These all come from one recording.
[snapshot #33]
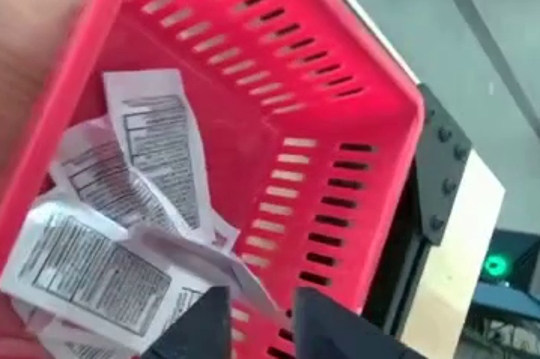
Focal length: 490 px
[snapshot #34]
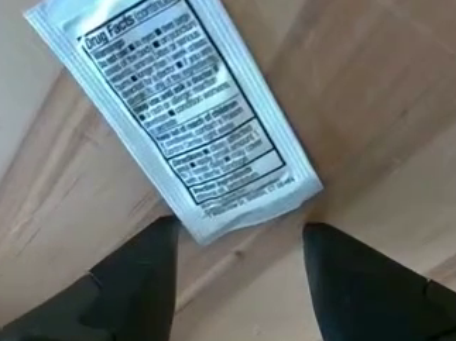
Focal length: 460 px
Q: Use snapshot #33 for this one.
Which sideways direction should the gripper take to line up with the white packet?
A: Left.
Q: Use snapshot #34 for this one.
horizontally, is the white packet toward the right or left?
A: Left.
